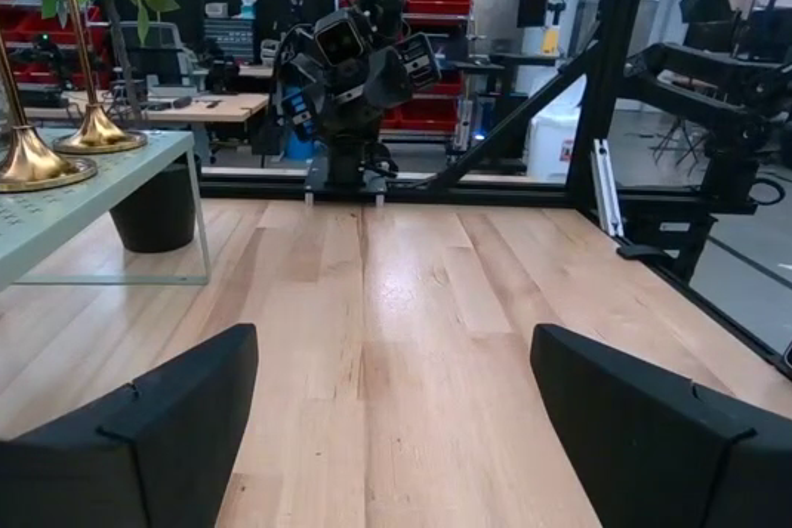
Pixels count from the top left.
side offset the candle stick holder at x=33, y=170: left by 19.1 cm
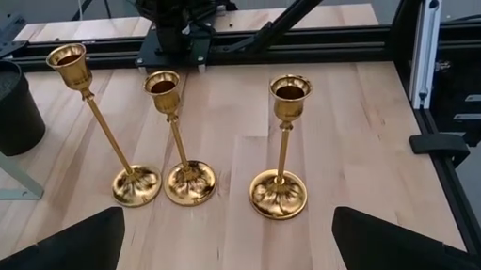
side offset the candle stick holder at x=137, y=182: left by 9.5 cm
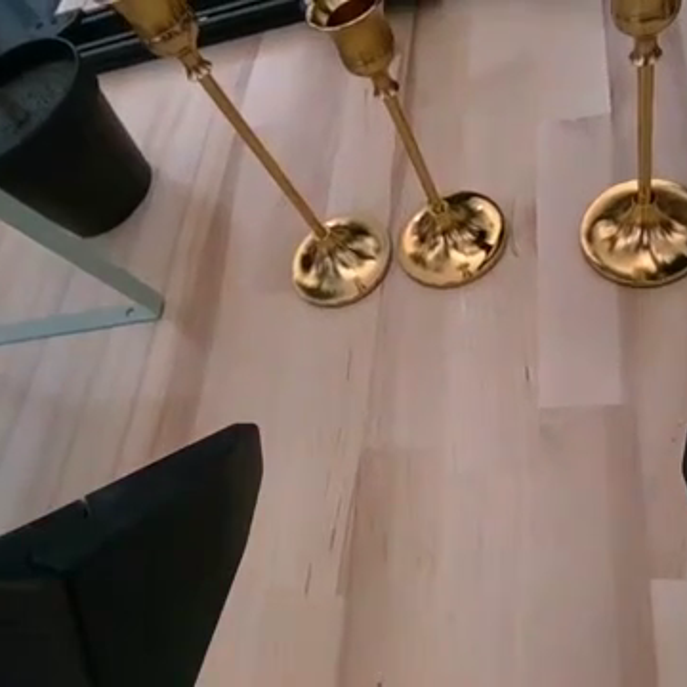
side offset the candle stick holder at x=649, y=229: right by 10.6 cm
